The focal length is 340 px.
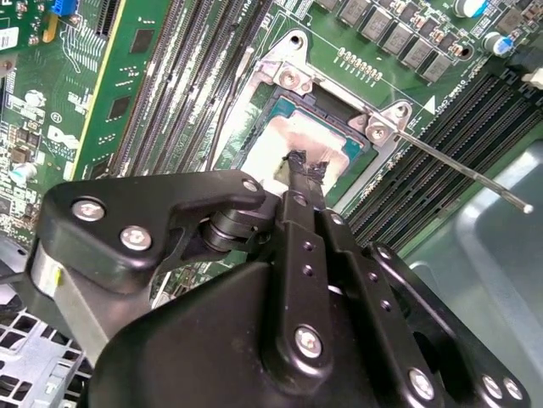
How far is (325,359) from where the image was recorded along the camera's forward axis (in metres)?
0.061

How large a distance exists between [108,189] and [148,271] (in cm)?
2.3

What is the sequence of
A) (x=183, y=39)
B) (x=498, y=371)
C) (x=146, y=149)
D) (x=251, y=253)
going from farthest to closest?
(x=146, y=149) > (x=183, y=39) > (x=251, y=253) > (x=498, y=371)

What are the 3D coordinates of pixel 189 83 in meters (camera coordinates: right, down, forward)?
(-0.035, -0.052, 0.147)

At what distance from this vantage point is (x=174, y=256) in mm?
98

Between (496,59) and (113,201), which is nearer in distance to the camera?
(113,201)

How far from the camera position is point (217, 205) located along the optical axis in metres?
0.100

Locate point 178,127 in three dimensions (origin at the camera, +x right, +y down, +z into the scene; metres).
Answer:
(-0.043, -0.035, 0.159)

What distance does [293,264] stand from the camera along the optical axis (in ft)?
0.267

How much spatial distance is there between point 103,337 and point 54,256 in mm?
21

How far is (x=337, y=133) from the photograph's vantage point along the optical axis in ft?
0.507

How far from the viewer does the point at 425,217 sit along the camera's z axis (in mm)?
180

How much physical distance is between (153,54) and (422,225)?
15.7cm

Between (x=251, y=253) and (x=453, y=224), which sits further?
(x=453, y=224)

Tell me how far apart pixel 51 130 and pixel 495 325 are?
0.728 feet

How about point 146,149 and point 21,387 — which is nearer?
point 146,149

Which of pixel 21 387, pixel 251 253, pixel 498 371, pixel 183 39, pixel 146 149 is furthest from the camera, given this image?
pixel 21 387

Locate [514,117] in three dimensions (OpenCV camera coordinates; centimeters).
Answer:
(10.8, -3.7, 14.6)

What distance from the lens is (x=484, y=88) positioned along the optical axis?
0.139m

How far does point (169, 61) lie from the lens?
0.142 m

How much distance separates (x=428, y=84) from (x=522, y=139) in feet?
0.174

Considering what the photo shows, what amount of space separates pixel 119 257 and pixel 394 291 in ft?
0.274

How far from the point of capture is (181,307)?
6.4 cm
